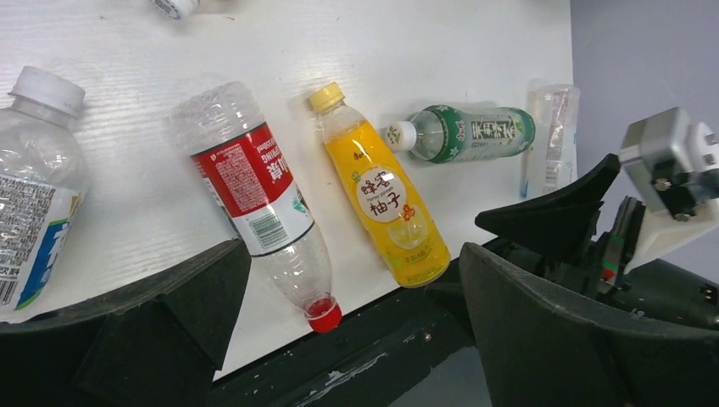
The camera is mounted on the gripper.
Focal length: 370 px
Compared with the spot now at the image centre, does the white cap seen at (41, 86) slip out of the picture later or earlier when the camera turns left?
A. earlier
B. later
B.
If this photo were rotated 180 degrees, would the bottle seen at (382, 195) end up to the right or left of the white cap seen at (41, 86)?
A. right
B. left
B.
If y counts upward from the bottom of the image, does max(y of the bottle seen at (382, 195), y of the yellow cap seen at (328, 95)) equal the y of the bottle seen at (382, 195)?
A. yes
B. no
B.
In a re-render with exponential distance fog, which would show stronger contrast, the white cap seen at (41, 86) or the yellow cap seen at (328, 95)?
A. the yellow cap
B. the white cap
B.
